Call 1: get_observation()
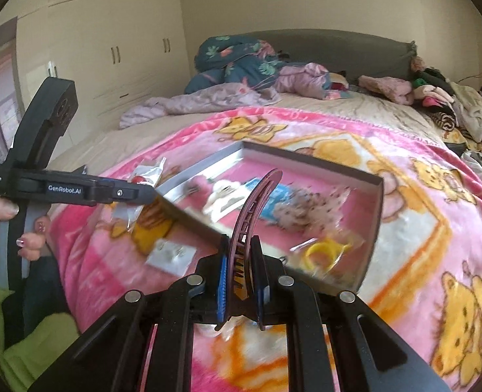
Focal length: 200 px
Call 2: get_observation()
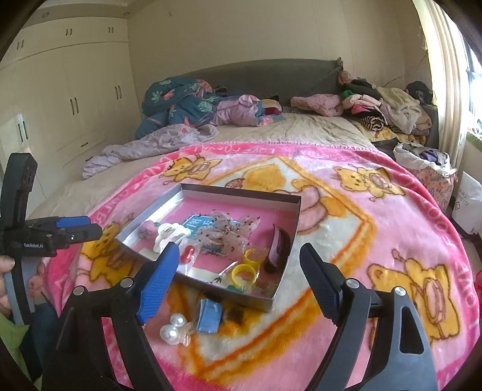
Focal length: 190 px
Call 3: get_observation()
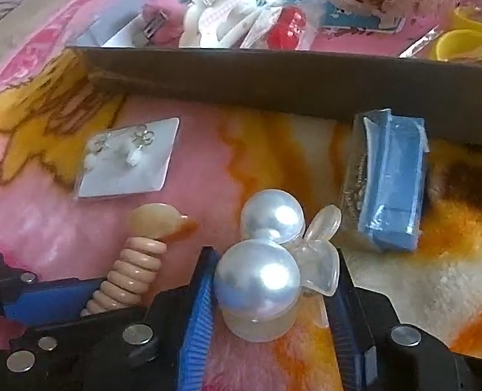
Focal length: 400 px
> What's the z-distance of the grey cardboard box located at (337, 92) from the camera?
Approximately 15.3 cm.
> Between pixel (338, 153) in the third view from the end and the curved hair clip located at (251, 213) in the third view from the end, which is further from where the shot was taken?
Pixel (338, 153) in the third view from the end.
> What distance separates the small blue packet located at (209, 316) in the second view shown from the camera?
Approximately 18.6 cm.
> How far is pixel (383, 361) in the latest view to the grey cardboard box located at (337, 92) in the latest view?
Approximately 11.1 cm.
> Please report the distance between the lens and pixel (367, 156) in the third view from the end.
Approximately 41.2 cm.
